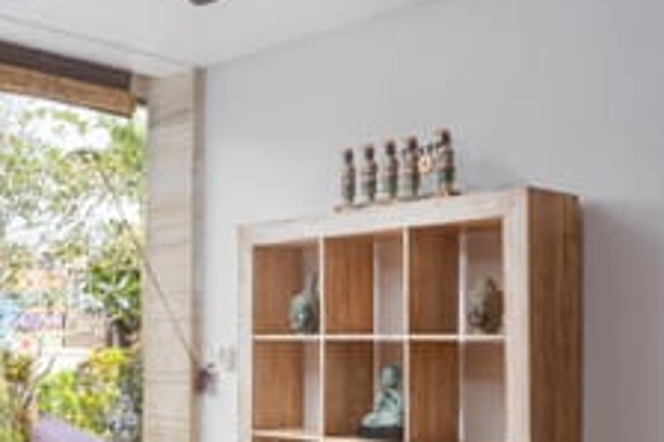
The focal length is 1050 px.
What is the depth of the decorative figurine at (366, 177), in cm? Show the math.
Edge pixels: (370, 143), (366, 204)
Real size ≈ 24.8 cm
Size in pixels = √((370 - 366)² + (204 - 143)²) = 61 px
Distance = focal length · real size / size in pixels = 1050 · 24.8 / 61 = 426.9 cm
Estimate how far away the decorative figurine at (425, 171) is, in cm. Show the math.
Edge pixels: (428, 141), (426, 194)
Real size ≈ 20.7 cm
Size in pixels = √((428 - 426)² + (194 - 141)²) = 53 px
Distance = focal length · real size / size in pixels = 1050 · 20.7 / 53 = 410.1 cm
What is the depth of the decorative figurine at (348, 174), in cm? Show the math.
Edge pixels: (348, 148), (348, 206)
Real size ≈ 23.9 cm
Size in pixels = 206 - 148 = 58 px
Distance = focal length · real size / size in pixels = 1050 · 23.9 / 58 = 432.7 cm
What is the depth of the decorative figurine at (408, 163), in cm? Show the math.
Edge pixels: (411, 135), (409, 199)
Real size ≈ 24.8 cm
Size in pixels = √((411 - 409)² + (199 - 135)²) = 64 px
Distance = focal length · real size / size in pixels = 1050 · 24.8 / 64 = 406.9 cm
